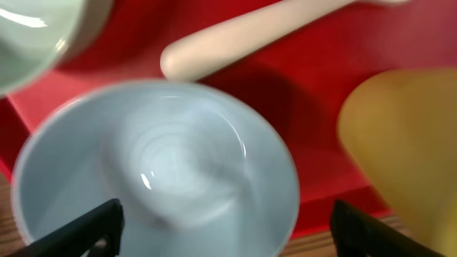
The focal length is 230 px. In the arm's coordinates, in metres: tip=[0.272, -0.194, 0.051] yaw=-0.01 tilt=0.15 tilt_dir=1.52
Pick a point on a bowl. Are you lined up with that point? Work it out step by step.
Bowl: at (158, 143)
Where the gripper would land: (227, 155)
Gap right in the image ≈ -0.040 m
Gap up in the image ≈ 0.012 m
Image right, in the arm's axes = (cos(yaw), sin(yaw)) = (cos(-0.01), sin(-0.01)) = (1.000, -0.010)
Image up, in the arm's axes = (-sin(yaw), cos(yaw)) = (0.010, 1.000)
Move = gap right × image right + gap up × image up = -0.040 × (1.000, -0.010) + 0.012 × (0.010, 1.000) = (-0.040, 0.012) m
Target = tip + move = (0.272, -0.194) + (-0.040, 0.012) = (0.232, -0.182) m
Distance to move = √((-0.040)² + 0.012²) = 0.042 m
Lined up (within 0.02 m)? 0.042 ≥ 0.02, so no
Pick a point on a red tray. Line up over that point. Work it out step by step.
Red tray: at (295, 79)
Where the gripper would land: (227, 155)
Gap right in the image ≈ 0.040 m
Gap up in the image ≈ 0.048 m
Image right, in the arm's axes = (cos(yaw), sin(yaw)) = (cos(-0.01), sin(-0.01)) = (1.000, -0.010)
Image up, in the arm's axes = (-sin(yaw), cos(yaw)) = (0.010, 1.000)
Move = gap right × image right + gap up × image up = 0.040 × (1.000, -0.010) + 0.048 × (0.010, 1.000) = (0.040, 0.048) m
Target = tip + move = (0.272, -0.194) + (0.040, 0.048) = (0.312, -0.146) m
Distance to move = √(0.040² + 0.048²) = 0.062 m
Lined up before moving (within 0.02 m)? 0.062 ≥ 0.02, so no
